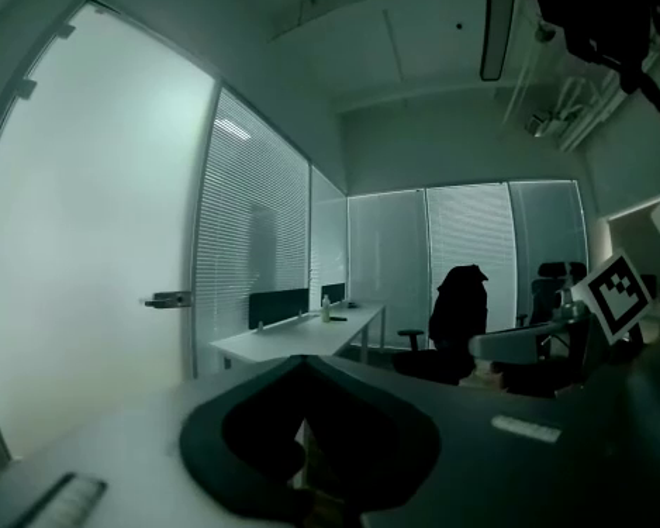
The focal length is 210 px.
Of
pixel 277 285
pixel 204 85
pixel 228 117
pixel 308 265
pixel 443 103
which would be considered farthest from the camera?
pixel 443 103

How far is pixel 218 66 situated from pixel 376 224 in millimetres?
2569

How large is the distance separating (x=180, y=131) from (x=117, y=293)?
81.1 centimetres

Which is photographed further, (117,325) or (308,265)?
(308,265)

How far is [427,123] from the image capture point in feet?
8.83

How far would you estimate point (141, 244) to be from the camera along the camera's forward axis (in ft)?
2.20

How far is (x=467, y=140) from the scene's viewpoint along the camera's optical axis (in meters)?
2.51

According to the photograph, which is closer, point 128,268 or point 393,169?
point 128,268

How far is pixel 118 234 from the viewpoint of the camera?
58.0cm

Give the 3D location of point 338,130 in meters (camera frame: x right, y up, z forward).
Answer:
(0.165, 2.007, 2.861)

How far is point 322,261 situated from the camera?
231.0 cm

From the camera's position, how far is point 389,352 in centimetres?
281.6

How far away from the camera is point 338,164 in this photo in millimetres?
2807

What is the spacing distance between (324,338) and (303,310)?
2.237 feet

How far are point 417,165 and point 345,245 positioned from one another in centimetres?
154.0

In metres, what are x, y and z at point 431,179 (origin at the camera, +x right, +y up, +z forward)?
(1.415, 1.142, 2.695)

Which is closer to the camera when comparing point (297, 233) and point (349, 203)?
point (297, 233)

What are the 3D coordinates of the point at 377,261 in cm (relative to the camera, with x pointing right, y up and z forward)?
(67.3, 3.8, 297.3)

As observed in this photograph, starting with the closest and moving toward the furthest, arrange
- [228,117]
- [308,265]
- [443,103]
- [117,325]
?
[117,325] → [228,117] → [308,265] → [443,103]

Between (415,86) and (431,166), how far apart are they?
1.21 meters

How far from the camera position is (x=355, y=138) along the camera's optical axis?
303.7 cm

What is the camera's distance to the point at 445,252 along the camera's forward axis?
105.25 inches

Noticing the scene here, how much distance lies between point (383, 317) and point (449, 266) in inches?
43.42
